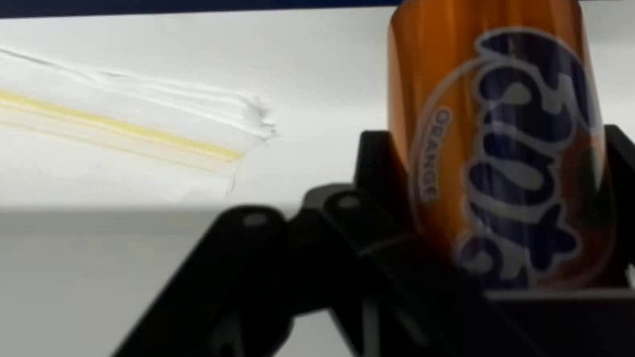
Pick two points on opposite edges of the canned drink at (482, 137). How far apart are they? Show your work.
True size ≈ 5.0 cm
Edge pixels: (393, 151), (601, 120)
Apparent size = sqrt((601 - 393)^2 + (151 - 120)^2) = 210 px
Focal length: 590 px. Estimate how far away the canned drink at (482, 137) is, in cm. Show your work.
Depth = focal length * true size / apparent size = 590 * 5.0 / 210 = 14.0 cm
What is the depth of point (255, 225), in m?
0.115
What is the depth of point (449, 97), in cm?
13.9
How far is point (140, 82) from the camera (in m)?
0.265
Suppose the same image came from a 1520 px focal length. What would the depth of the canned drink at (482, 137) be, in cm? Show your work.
Depth = focal length * true size / apparent size = 1520 * 5.0 / 210 = 36.2 cm
